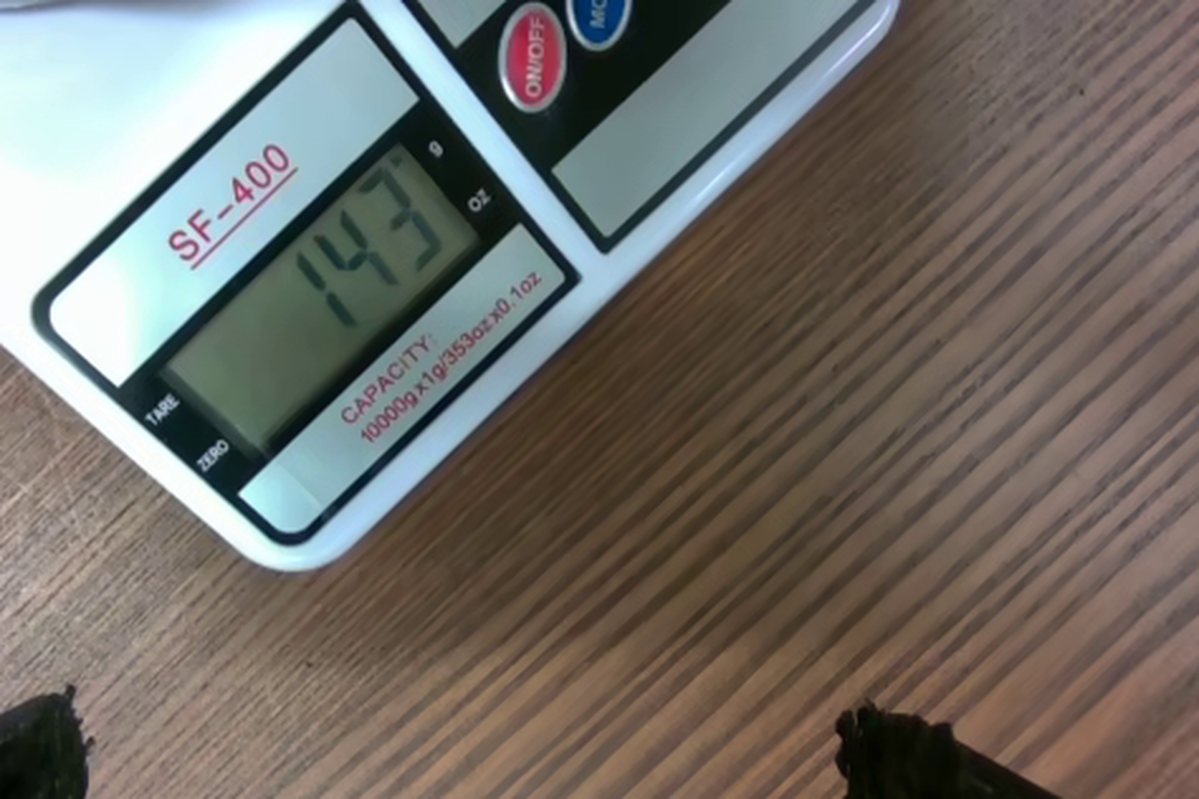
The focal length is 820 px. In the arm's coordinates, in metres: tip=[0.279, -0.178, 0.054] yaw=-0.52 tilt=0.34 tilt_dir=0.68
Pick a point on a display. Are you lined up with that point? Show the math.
Display: pixel (378, 249)
Where the gripper would land: (440, 580)
Error right in the picture ≈ -0.011 m
Error up in the picture ≈ 0.061 m
Picture right, in the arm's axes = (cos(yaw), sin(yaw)) = (cos(-0.52), sin(-0.52)) = (0.868, -0.497)
Picture up, in the arm's axes = (-sin(yaw), cos(yaw)) = (0.497, 0.868)
Move = error right * picture right + error up * picture up = -0.011 * (0.868, -0.497) + 0.061 * (0.497, 0.868) = (0.021, 0.058) m
Goal = tip + move = (0.279, -0.178) + (0.021, 0.058) = (0.300, -0.120) m
Distance to move = sqrt(0.021^2 + 0.058^2) = 0.062 m
Lined up (within 0.02 m)? 0.062 >= 0.02, so no
